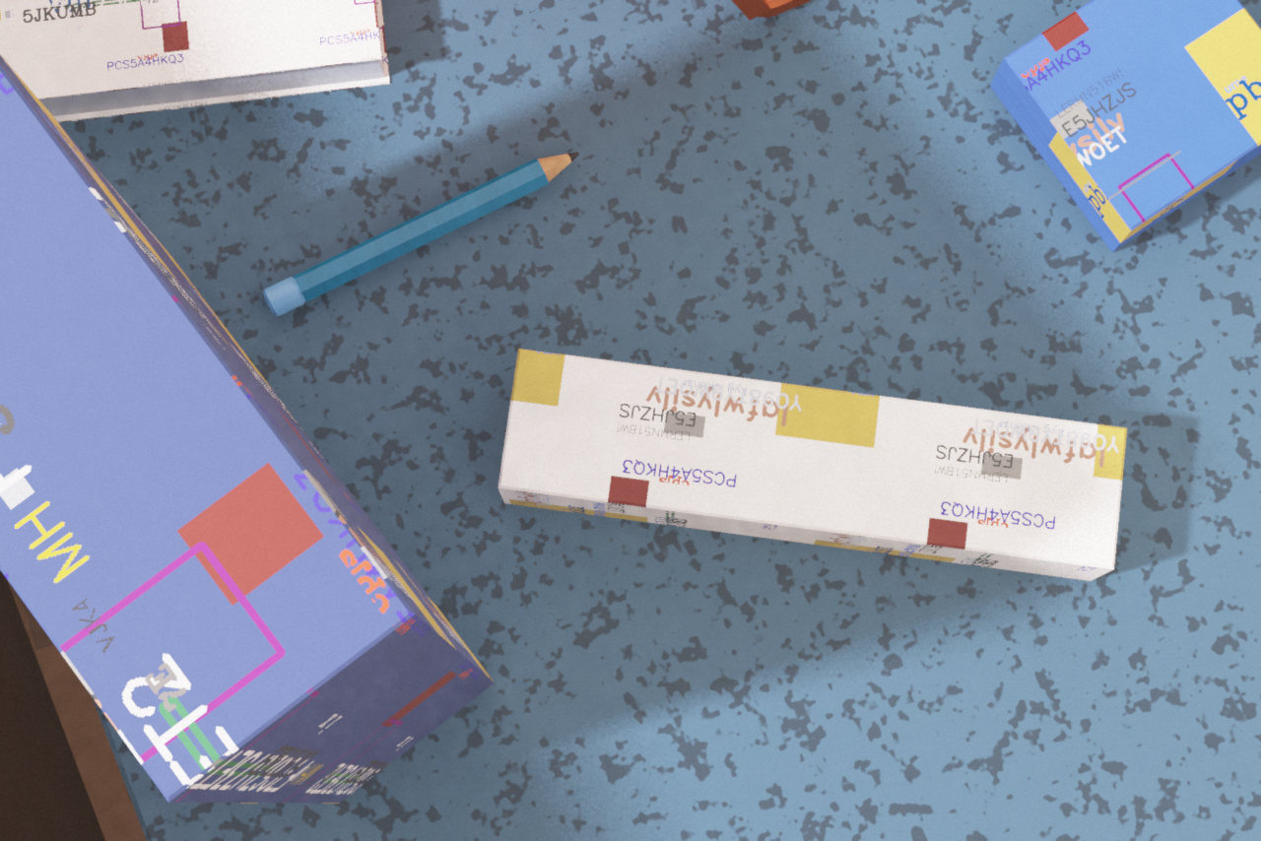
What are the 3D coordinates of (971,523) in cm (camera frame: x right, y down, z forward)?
(10.6, 3.2, 66.0)

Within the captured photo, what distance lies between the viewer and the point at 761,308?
2.327 ft

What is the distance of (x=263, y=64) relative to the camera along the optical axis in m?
0.699

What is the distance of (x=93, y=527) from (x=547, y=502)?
0.255 metres

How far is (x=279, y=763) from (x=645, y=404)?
209mm

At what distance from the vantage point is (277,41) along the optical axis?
70.0cm

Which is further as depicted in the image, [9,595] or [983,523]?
[9,595]

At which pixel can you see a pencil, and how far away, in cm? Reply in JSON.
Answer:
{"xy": [414, 233], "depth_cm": 70.4}

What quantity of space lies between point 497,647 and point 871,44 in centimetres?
24.0

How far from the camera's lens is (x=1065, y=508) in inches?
26.01

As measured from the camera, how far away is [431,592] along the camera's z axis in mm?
693

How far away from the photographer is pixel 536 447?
66.5cm

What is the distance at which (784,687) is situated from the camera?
68.7cm

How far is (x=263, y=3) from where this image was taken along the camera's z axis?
0.702 metres

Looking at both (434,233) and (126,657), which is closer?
(126,657)

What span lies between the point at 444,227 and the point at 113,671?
298 mm

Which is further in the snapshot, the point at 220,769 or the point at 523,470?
the point at 523,470

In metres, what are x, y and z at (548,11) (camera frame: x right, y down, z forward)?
(-0.028, -0.140, 0.728)
